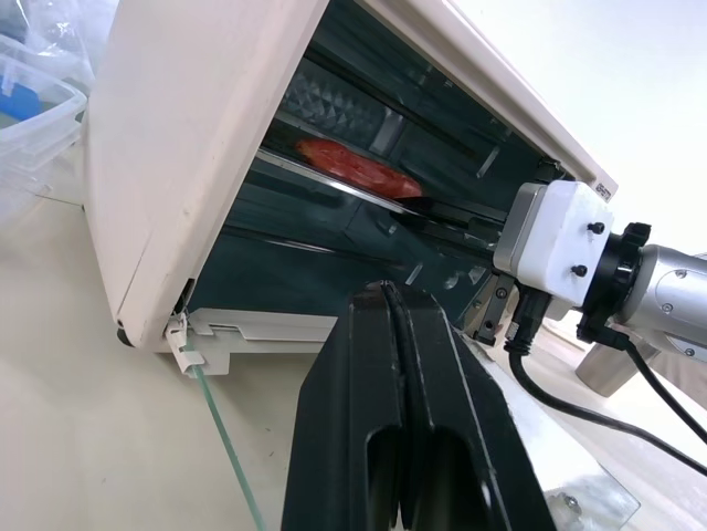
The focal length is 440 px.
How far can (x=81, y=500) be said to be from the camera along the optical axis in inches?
6.07

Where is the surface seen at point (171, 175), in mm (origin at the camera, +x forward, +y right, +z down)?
(160, -66, -34)

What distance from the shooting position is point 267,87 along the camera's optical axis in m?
0.135

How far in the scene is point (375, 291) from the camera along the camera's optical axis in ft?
0.274

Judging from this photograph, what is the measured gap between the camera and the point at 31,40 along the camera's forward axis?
12.28 inches

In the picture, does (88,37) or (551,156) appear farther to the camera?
(88,37)

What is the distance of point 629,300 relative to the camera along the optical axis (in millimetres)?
210

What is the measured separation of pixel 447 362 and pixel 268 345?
5.66 inches

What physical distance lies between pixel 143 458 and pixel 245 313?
0.236ft

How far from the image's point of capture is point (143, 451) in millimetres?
178

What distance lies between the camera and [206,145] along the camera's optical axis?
5.67 inches

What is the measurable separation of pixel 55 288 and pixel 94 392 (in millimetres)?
71

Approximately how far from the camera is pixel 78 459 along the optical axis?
164 millimetres

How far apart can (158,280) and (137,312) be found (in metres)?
0.027

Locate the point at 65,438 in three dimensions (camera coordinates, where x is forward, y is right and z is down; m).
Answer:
(0.168, -0.112, 0.067)

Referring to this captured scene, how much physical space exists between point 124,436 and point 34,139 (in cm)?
17.9

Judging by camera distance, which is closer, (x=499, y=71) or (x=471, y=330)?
(x=499, y=71)

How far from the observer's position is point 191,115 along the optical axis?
15.3 cm

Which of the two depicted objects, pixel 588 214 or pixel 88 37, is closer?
pixel 588 214

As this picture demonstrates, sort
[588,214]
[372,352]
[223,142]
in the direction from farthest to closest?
[588,214] > [223,142] > [372,352]

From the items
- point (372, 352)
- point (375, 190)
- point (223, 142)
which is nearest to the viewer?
point (372, 352)

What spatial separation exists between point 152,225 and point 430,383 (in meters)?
0.143

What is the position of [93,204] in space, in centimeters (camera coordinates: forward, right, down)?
(24.9, -14.9, -3.6)
